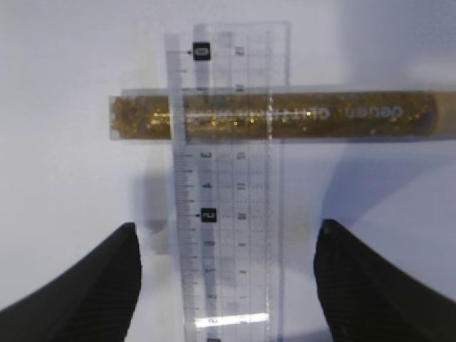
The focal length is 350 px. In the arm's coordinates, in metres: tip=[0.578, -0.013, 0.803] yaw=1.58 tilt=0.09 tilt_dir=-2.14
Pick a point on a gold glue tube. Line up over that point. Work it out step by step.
Gold glue tube: at (271, 115)
Going straight down, the gripper lands at: (225, 230)
Offset right in the image ≈ 0.013 m
Offset up in the image ≈ 0.042 m
Image right, in the arm's axes = (cos(yaw), sin(yaw)) = (cos(1.58), sin(1.58)) = (-0.009, 1.000)
Image up, in the arm's axes = (-sin(yaw), cos(yaw)) = (-1.000, -0.009)
Move = offset right · image right + offset up · image up = 0.013 · (-0.009, 1.000) + 0.042 · (-1.000, -0.009) = (-0.042, 0.013) m
Target = tip + move = (0.578, -0.013) + (-0.042, 0.013) = (0.536, 0.000) m
Distance to move = √((-0.042)² + 0.013²) = 0.044 m
Lined up before moving (within 0.02 m)? 0.044 ≥ 0.02, so no
